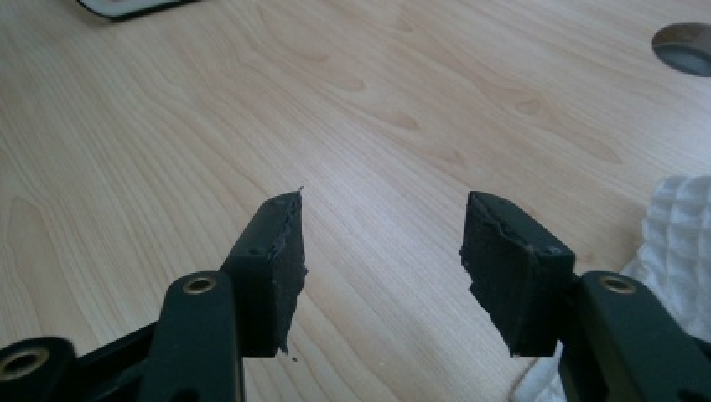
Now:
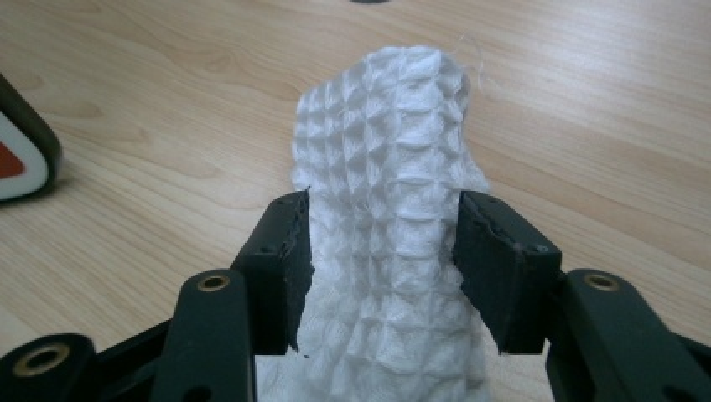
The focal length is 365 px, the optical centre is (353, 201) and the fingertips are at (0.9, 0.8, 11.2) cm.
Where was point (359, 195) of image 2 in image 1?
out of view
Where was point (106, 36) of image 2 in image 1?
[418, 54]
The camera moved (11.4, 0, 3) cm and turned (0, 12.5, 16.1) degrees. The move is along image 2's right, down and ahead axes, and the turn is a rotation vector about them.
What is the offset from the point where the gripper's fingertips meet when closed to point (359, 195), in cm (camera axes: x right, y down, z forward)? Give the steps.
Match in image 1: out of view, so can't triangulate
Depth by eye: about 10.8 cm
Right of the camera = (x - centre x) * depth / focal length = (359 - 353) * 10.8 / 365 = 0.2 cm
Down from the camera = (y - centre y) * depth / focal length = (195 - 201) * 10.8 / 365 = -0.2 cm
Offset = (right, down, depth) - fingertips = (0.2, -0.2, 10.8) - (0.9, 0.8, 11.2) = (-0.7, -1.0, -0.4) cm
Between the fingers? maybe
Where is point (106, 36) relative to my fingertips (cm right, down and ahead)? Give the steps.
Match in image 1: (418, 54)
Lens distortion: small
Corrected for the turn = (418, 54) rotated by (0, -12.5, -16.1) degrees = (296, 53)
Shift in x = 296 - 106 = 190 px
Pixels from centre = 296 - 353 = -57 px
Depth = (focal length * move right - pixels from centre * move ahead) / shift = (365 * 11.4 - (-57) * 3) / 190 = (4161 - (-171)) / 190 = 4332 / 190 = 22.8 cm
Right of the camera: about -15.6 cm
Down from the camera: about -10.5 cm
Offset = (right, down, depth) - fingertips = (-15.6, -10.5, 22.8) - (0.9, 0.8, 11.2) = (-16.5, -11.3, 11.6) cm
Between the fingers? no
